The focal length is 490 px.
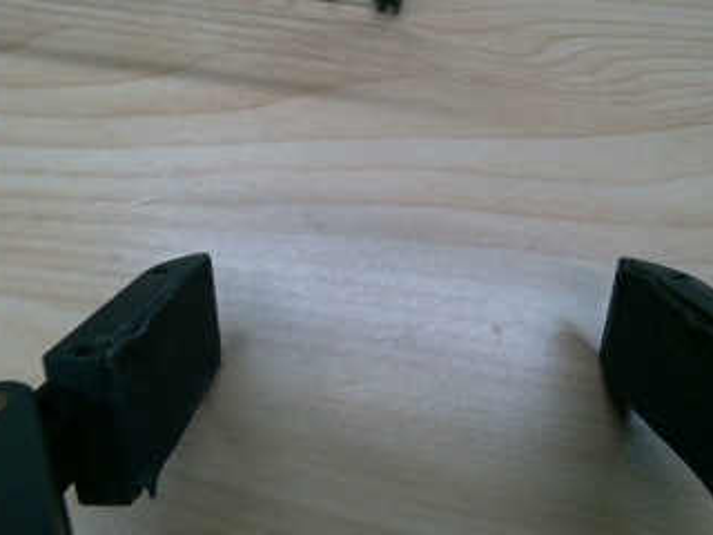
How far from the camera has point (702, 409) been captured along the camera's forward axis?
0.217ft

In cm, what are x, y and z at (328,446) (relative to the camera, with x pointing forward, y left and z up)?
(9.4, 0.5, -3.5)

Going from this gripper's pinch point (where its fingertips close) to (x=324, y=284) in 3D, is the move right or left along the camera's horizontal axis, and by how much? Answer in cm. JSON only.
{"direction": "left", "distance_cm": 1.9}

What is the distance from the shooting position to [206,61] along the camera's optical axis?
0.142 meters

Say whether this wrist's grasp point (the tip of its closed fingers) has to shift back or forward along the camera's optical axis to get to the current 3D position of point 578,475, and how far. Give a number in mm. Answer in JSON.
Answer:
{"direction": "back", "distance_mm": 22}

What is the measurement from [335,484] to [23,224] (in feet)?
0.314

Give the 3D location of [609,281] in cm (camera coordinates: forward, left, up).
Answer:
(10.8, -5.8, -0.3)

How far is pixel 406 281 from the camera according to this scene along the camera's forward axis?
109 mm

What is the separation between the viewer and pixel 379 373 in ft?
0.328

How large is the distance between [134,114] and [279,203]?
0.167ft

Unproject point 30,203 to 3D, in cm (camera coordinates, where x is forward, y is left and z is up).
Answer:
(12.1, 8.0, 1.6)

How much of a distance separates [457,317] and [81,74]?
0.413 ft

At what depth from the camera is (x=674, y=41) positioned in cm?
14.3

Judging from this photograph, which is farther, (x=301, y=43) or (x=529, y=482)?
(x=301, y=43)

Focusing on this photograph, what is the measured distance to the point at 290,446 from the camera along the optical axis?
94 millimetres

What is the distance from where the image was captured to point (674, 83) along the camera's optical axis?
0.443ft

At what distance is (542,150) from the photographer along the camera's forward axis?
0.410 ft

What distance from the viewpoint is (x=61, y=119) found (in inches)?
5.23

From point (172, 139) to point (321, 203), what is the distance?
0.148ft

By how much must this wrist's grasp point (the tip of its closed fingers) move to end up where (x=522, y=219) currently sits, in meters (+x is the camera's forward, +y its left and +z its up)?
(0.004, -0.028, 0.018)

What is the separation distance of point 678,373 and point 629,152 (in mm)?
75

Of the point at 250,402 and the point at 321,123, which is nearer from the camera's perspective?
the point at 250,402

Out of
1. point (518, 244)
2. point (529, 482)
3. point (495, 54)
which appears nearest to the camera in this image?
point (529, 482)

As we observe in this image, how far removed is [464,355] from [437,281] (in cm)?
1.8

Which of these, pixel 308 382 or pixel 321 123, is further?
pixel 321 123

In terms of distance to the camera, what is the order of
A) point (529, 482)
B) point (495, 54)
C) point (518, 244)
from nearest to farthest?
1. point (529, 482)
2. point (518, 244)
3. point (495, 54)

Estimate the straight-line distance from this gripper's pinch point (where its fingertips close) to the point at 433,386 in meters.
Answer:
0.023
